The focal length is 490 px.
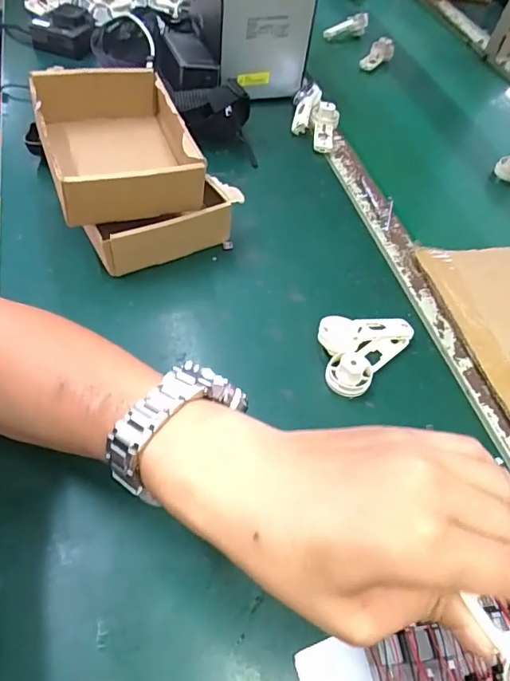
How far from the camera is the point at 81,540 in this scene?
0.344 meters

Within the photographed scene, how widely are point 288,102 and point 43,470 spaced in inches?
24.05

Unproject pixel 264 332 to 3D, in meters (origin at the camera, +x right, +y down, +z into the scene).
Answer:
(0.009, -0.007, 0.455)

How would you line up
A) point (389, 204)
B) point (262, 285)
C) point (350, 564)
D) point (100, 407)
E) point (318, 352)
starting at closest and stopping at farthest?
1. point (350, 564)
2. point (100, 407)
3. point (318, 352)
4. point (262, 285)
5. point (389, 204)

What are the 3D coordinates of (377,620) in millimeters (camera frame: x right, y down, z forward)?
(50, 114, 198)

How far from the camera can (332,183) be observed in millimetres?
627

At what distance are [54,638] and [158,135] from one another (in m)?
0.474

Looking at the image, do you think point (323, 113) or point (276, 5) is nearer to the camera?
point (276, 5)

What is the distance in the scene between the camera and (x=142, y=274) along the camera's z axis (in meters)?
0.491

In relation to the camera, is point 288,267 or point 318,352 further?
point 288,267

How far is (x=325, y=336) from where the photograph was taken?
1.436 feet

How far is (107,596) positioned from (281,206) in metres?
0.443

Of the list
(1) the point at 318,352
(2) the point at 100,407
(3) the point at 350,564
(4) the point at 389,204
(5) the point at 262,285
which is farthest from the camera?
(4) the point at 389,204

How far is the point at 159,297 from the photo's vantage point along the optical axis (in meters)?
0.474

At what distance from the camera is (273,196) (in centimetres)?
60.0

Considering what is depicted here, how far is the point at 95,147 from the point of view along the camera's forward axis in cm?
51.3

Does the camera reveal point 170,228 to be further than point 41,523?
Yes

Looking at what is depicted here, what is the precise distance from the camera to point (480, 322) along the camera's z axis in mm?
489

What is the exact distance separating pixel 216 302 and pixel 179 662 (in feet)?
0.967

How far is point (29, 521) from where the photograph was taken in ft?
1.124

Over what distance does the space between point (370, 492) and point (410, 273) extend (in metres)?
0.388

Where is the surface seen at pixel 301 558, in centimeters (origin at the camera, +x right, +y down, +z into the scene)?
(1.8, 8.6, 19.1)

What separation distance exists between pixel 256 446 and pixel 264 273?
0.300 metres
